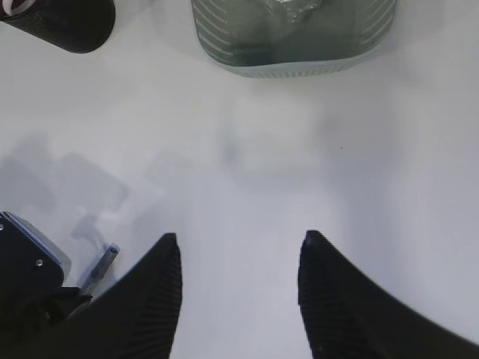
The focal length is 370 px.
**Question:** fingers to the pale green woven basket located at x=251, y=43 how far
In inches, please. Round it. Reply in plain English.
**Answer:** Measured at the fingertips, my distance to the pale green woven basket is 11in.

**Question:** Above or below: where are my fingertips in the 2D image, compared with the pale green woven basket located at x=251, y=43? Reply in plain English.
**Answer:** In the 2D image, the fingertips are below the pale green woven basket located at x=251, y=43.

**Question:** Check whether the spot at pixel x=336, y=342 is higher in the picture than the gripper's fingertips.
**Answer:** No.

